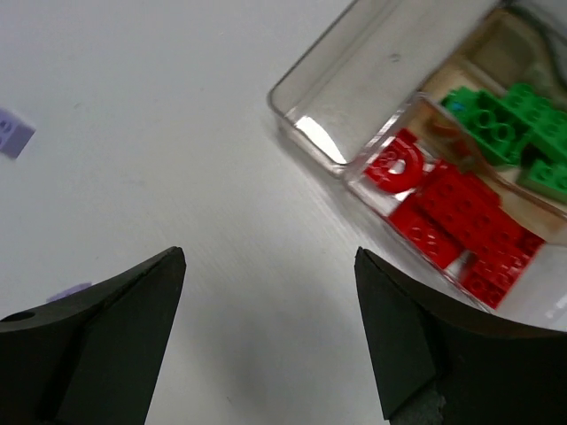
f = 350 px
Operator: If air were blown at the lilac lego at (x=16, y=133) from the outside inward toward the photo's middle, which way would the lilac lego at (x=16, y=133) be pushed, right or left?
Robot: right
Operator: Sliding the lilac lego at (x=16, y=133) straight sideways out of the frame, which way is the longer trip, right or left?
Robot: right
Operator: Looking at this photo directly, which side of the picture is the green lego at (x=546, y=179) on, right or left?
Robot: right
